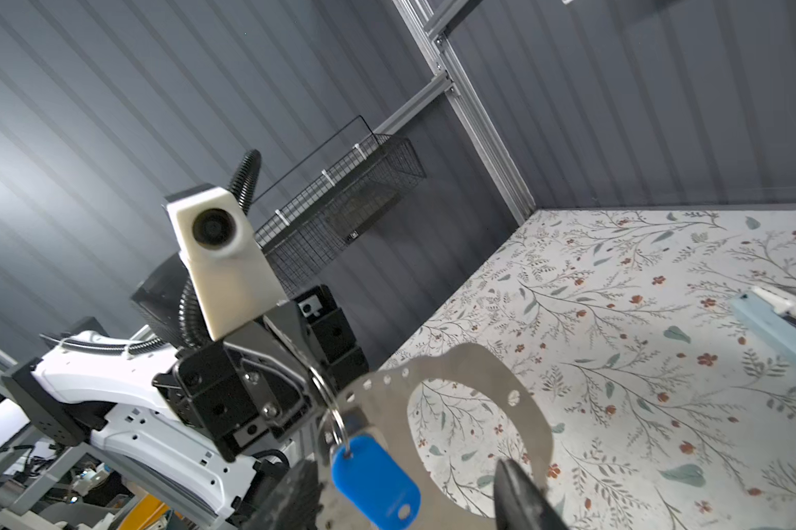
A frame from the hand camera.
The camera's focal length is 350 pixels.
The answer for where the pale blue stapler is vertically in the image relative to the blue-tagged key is up.
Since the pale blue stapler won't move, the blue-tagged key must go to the right in the image to meet it.
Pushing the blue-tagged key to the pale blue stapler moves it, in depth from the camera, farther
